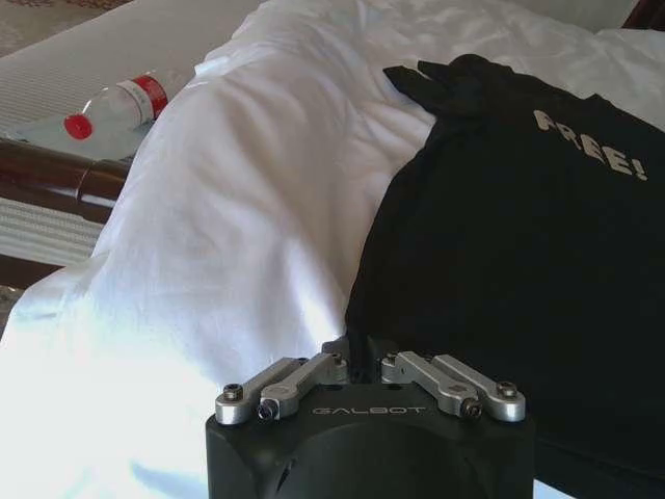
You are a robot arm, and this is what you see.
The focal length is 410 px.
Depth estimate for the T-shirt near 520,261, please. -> Estimated at 34.0 cm.
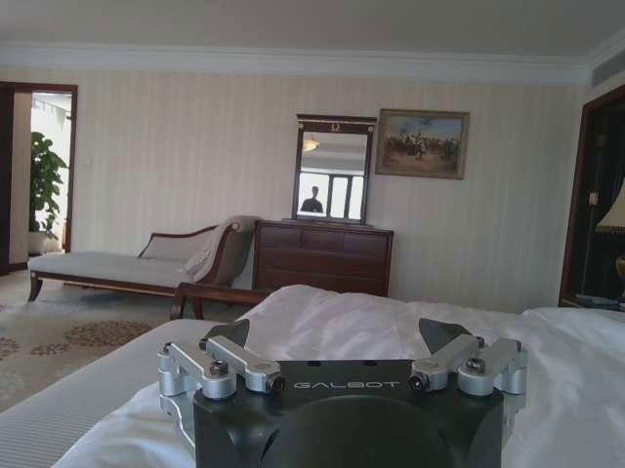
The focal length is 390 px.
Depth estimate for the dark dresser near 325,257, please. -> Estimated at 317.4 cm.
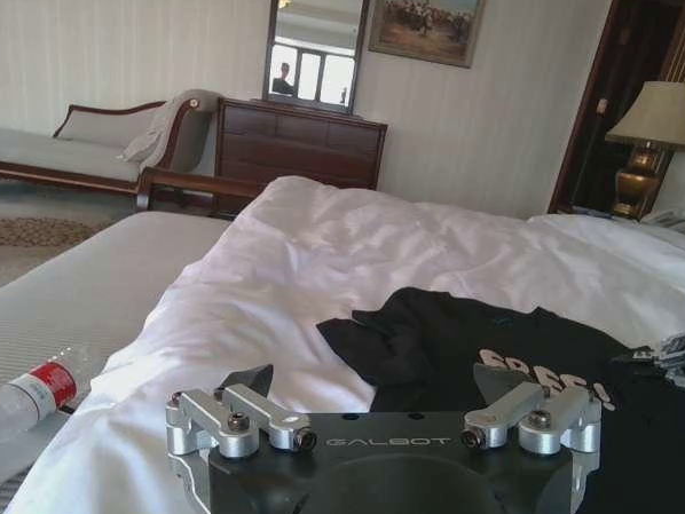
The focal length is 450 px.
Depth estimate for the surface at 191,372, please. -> Estimated at 38.9 cm.
